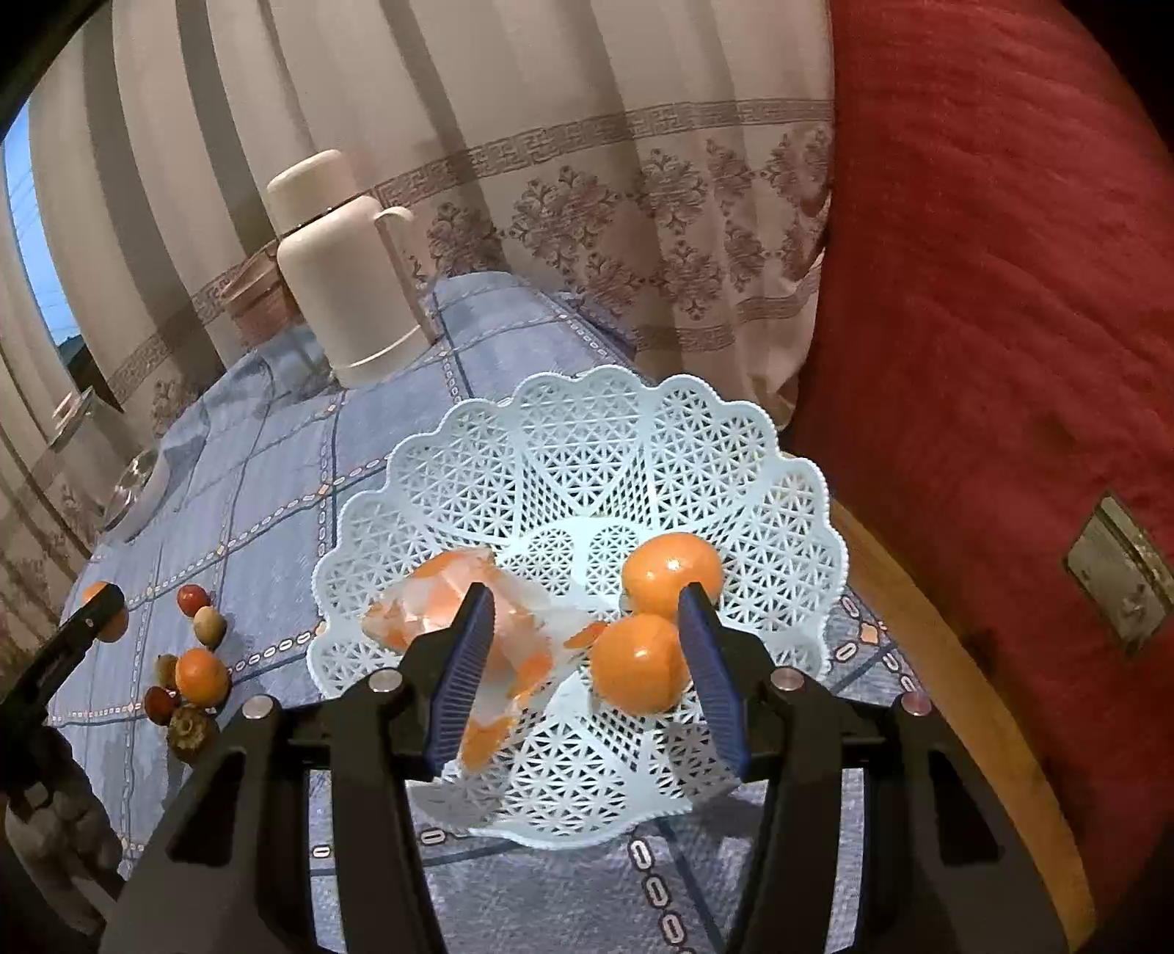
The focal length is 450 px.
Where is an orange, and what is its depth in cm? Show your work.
Pixel: (670, 561)
Edge pixels: (627, 594), (718, 554)
Span in pixels = √((718 − 627)² + (594 − 554)²) = 99 px
Actual span ≈ 3.9 cm
Depth = focal length × actual span / span in pixels = 450 × 3.9 / 99 = 17.7 cm
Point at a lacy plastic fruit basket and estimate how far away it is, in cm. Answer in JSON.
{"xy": [564, 475], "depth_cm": 24.5}
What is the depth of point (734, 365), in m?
0.84
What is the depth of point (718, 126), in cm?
54.5
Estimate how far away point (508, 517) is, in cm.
24.2
